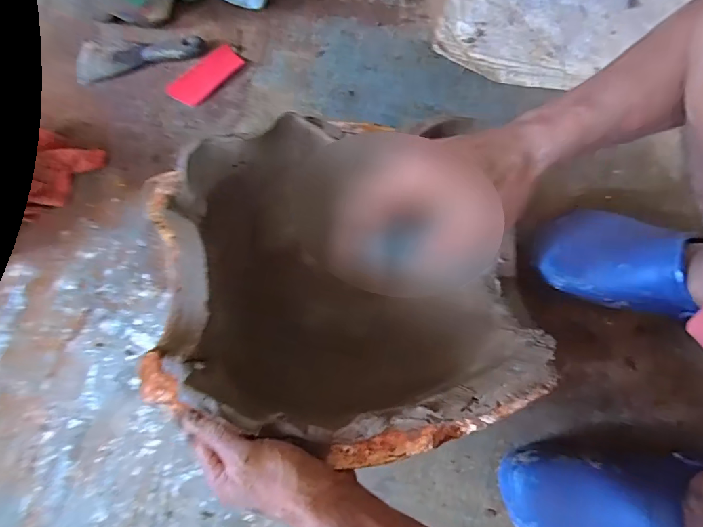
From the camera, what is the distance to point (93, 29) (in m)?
0.604

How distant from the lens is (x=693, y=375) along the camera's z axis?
0.459 meters

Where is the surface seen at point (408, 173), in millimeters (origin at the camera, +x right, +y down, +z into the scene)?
(36, -56, 259)

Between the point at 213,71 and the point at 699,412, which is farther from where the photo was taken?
the point at 213,71

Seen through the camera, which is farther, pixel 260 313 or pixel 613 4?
pixel 613 4

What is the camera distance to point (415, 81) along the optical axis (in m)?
0.573

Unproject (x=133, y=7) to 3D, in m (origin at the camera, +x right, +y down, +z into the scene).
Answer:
(-0.298, -0.351, 0.566)

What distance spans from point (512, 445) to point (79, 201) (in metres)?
0.602

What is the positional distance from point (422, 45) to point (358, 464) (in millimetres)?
551

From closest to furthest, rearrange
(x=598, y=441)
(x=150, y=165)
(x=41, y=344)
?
(x=598, y=441) < (x=41, y=344) < (x=150, y=165)

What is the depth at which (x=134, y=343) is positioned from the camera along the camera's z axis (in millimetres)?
490

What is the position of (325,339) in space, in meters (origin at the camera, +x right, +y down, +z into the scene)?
(-0.025, 0.073, 0.396)

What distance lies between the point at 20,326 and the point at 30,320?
12 mm

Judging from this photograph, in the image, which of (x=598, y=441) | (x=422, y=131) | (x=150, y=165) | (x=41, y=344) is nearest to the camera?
(x=422, y=131)

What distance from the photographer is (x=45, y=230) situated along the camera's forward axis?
527mm

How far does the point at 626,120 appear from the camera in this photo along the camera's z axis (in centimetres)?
26.9

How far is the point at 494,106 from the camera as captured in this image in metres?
0.555

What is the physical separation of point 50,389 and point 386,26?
650 millimetres

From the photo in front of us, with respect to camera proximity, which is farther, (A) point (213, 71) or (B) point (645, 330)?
(A) point (213, 71)

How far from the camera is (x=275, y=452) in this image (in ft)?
0.973

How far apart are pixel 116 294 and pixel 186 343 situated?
206 mm

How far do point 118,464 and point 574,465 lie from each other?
476 millimetres

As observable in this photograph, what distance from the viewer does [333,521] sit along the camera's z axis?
0.277m
